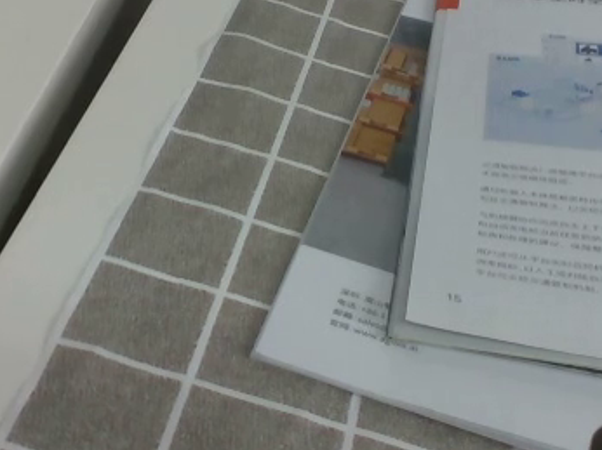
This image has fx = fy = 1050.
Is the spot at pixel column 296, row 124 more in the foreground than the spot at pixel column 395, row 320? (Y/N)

N.

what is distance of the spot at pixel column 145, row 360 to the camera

~30.6 cm.

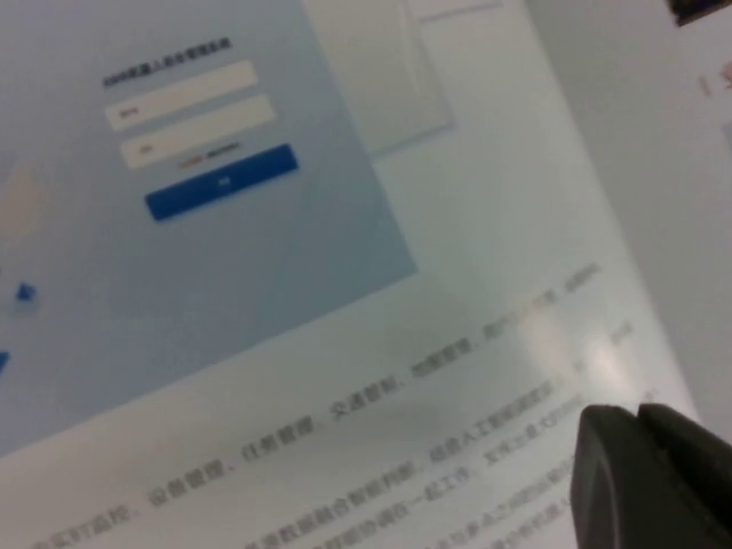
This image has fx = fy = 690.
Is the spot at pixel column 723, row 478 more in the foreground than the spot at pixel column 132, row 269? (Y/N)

Y.

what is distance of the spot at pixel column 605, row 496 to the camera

~9.6 cm.

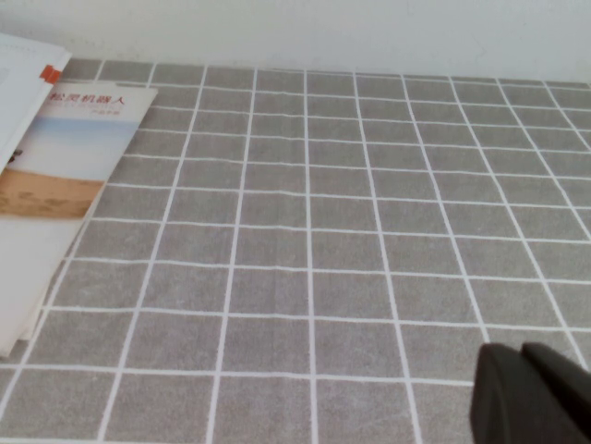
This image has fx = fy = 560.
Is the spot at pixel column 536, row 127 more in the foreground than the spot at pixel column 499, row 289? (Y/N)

N.

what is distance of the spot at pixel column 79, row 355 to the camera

~28.8 cm.

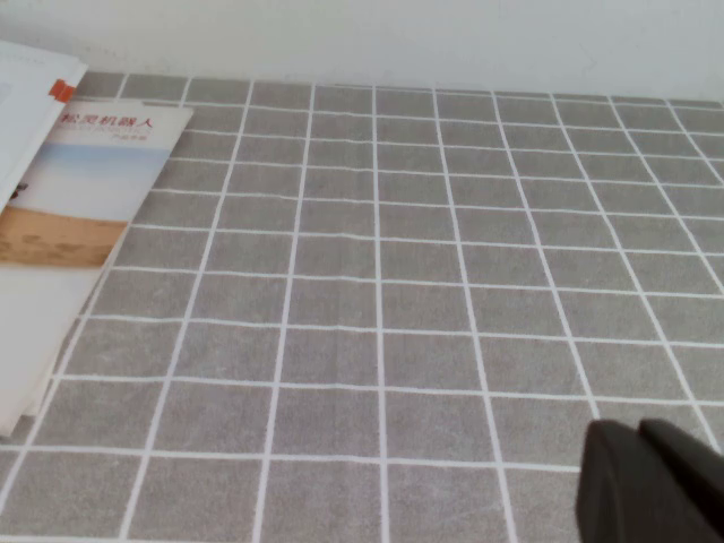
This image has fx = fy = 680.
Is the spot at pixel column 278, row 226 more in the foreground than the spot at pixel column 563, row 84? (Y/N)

Y.

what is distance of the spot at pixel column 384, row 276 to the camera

~38.0 cm.

